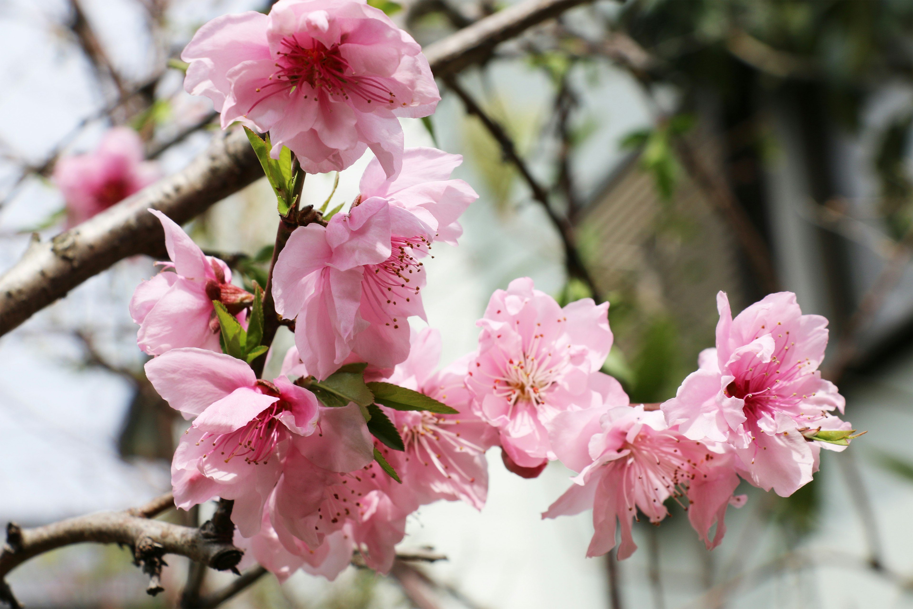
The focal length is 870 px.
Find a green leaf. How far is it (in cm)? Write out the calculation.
Pixel: (407, 399)
Edges: (368, 387), (458, 413)
Size in pixels = sqrt((458 - 368)**2 + (413 - 387)**2) = 94 px
Physical size ~ 1.8 cm
Depth = focal length * physical size / size in pixels = 870 * 1.8 / 94 = 16.7 cm
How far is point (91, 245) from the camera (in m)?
0.240
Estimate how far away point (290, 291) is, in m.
0.159
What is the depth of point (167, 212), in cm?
24.4
